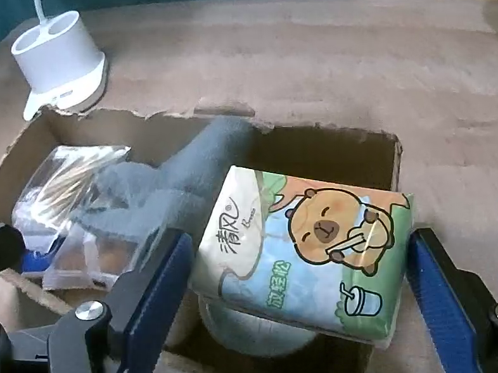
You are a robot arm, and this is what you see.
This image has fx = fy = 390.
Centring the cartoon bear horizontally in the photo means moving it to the left.
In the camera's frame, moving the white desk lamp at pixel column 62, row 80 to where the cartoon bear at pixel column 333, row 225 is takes 26.8 cm right, 8.2 cm down and 25.4 cm back.
